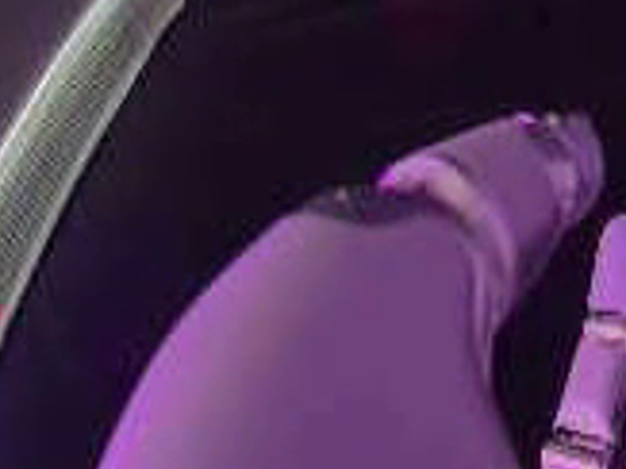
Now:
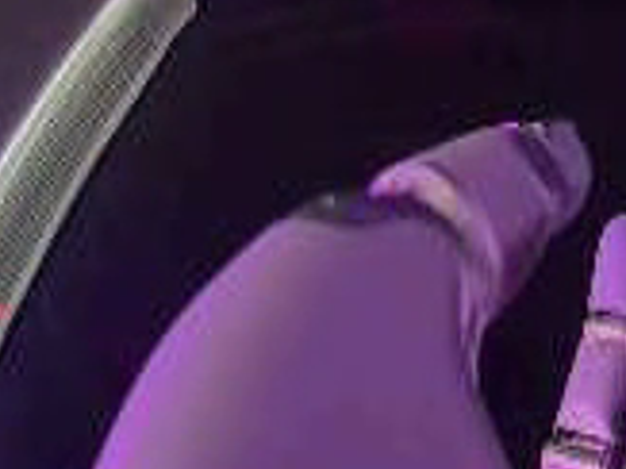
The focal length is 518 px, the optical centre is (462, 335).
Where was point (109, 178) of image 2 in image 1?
[102, 175]
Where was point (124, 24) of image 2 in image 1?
[113, 21]
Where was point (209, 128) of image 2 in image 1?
[201, 119]
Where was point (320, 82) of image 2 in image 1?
[311, 66]
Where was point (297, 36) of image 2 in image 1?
[287, 22]
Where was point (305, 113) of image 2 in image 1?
[296, 97]
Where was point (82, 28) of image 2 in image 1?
[71, 27]
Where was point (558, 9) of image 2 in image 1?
out of view
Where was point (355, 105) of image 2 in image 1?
[346, 86]
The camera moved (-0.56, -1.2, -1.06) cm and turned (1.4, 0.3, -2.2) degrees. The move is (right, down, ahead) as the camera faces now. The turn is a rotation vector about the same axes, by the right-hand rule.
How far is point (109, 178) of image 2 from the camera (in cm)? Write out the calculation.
Match in image 1: (102, 175)
Lens distortion: too large to triangulate
Depth ≈ 114.4 cm
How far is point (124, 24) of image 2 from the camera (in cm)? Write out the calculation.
Match in image 1: (113, 21)
Lens distortion: too large to triangulate
Depth ≈ 122.5 cm
